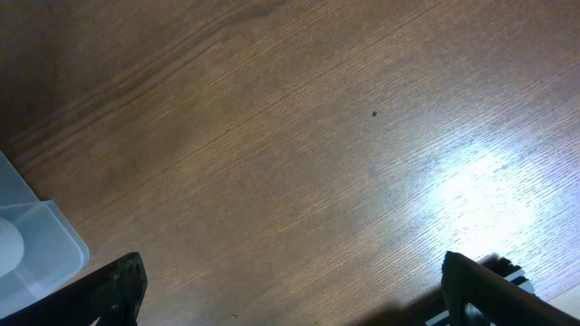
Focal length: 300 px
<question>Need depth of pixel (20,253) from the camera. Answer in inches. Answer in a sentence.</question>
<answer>The camera sees pixel (20,253) at a depth of 11.0 inches.</answer>
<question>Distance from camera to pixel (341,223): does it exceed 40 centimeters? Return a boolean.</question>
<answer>False</answer>
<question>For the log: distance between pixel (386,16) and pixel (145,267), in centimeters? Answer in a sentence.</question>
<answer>Measured in 3D, the distance from pixel (386,16) to pixel (145,267) is 33.6 centimeters.</answer>
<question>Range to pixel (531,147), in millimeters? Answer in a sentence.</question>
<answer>Pixel (531,147) lies at roughly 277 millimeters from the camera.</answer>
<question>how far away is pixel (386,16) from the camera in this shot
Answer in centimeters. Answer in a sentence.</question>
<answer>Pixel (386,16) appears at a camera distance of 26.9 centimeters.</answer>
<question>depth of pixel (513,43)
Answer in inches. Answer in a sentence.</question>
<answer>Pixel (513,43) appears at a camera distance of 10.6 inches.</answer>
